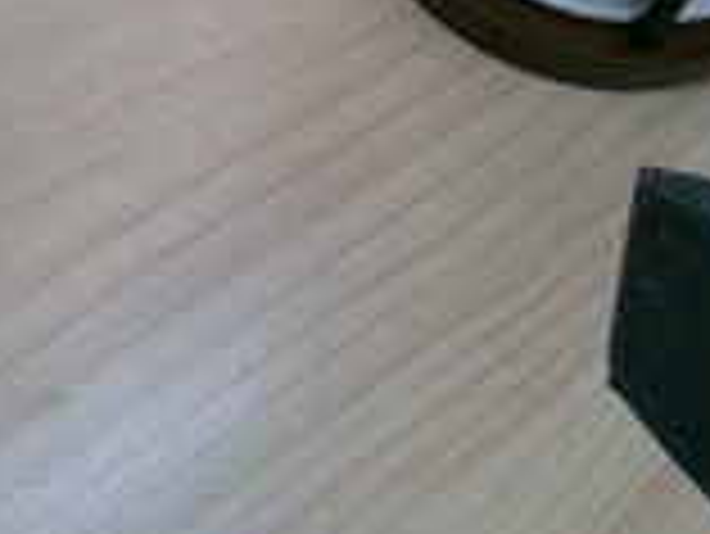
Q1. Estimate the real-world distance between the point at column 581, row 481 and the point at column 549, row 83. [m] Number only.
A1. 0.094

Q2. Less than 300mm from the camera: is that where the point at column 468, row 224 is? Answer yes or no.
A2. yes

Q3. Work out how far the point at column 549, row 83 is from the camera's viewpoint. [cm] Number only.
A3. 24.2

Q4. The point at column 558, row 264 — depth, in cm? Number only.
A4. 21.7

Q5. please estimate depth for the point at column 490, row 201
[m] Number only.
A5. 0.221

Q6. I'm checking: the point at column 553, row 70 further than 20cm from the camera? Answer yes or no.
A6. yes

